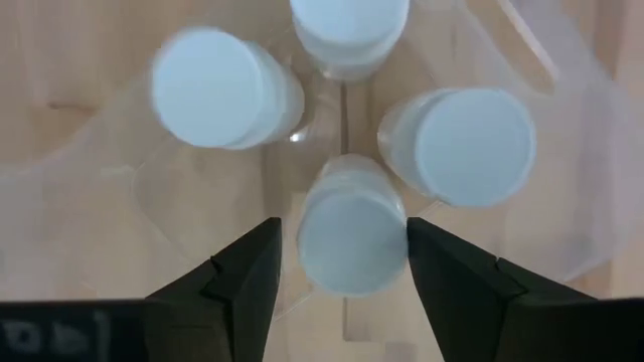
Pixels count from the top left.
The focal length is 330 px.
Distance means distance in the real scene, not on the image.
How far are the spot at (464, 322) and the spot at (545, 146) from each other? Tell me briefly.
Straight line: 13.3 centimetres.
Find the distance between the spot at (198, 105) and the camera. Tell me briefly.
Looks like 10.0 centimetres.
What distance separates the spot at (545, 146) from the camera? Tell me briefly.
16.6 centimetres.
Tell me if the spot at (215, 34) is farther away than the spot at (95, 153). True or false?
false
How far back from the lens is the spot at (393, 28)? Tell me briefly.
Close to 9.4 centimetres.
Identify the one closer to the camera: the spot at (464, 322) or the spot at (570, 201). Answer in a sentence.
Pretty sure it's the spot at (464, 322).
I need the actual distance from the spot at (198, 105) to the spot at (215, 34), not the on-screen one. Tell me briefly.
About 2.1 centimetres apart.
